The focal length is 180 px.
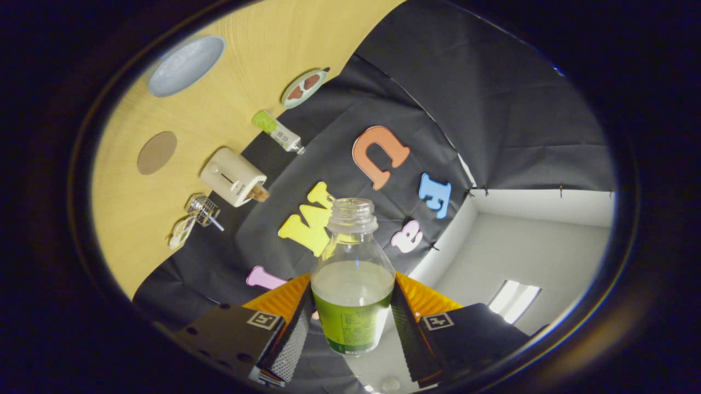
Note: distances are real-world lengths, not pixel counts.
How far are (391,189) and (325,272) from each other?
33.90 inches

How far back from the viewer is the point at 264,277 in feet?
2.586

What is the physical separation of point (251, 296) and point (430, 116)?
1641 mm

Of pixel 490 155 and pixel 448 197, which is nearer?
pixel 490 155

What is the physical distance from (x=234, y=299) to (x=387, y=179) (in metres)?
1.268

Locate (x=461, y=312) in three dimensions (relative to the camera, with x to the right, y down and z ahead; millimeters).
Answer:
(58, 70, 62)

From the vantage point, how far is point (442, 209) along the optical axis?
112.8 centimetres

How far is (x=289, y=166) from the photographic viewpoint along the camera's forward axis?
0.702 meters

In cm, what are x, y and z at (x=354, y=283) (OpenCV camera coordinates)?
(-0.1, 6.2, 10.3)

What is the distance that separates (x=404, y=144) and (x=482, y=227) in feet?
3.554

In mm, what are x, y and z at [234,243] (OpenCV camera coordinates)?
(-591, 238, 686)

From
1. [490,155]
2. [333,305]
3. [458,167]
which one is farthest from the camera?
[458,167]

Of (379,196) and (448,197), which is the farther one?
(448,197)

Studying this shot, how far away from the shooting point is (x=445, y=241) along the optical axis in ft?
4.064

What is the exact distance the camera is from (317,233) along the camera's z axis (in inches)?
33.46

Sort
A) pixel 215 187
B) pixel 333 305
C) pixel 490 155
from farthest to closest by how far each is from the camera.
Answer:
1. pixel 490 155
2. pixel 215 187
3. pixel 333 305

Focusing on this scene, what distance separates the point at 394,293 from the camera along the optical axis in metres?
0.114

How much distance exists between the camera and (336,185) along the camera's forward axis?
80.7 centimetres

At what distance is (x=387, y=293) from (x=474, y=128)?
100.9 centimetres

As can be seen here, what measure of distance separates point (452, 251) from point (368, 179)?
43.99 inches

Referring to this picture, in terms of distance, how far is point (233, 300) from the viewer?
72.7 cm

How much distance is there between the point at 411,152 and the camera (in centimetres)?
91.5

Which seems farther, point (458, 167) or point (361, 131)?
point (458, 167)
